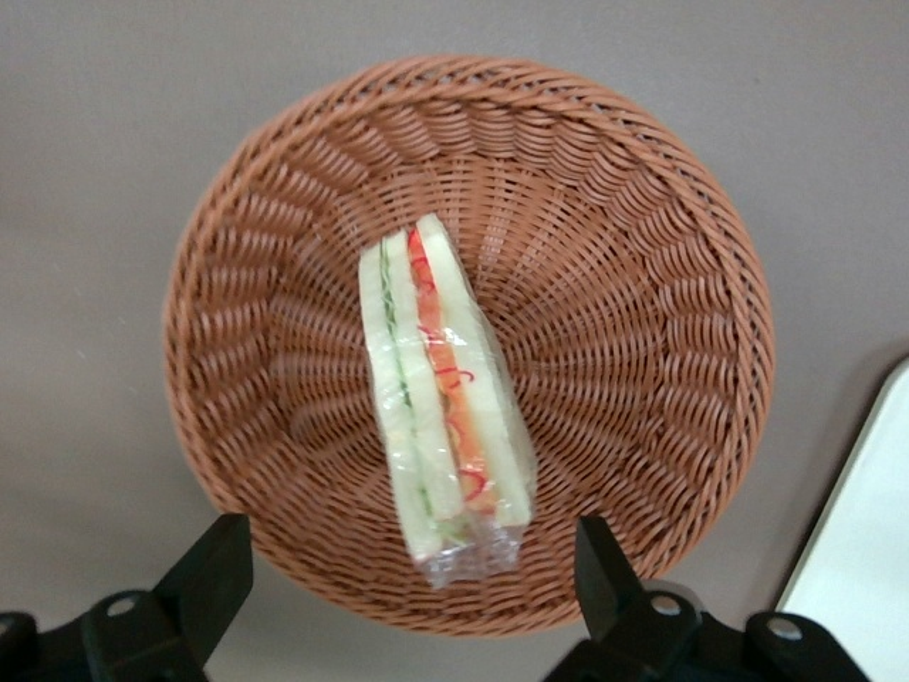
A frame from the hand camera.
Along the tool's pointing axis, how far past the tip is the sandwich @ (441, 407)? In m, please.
0.061
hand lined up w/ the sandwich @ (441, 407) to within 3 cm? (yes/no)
yes
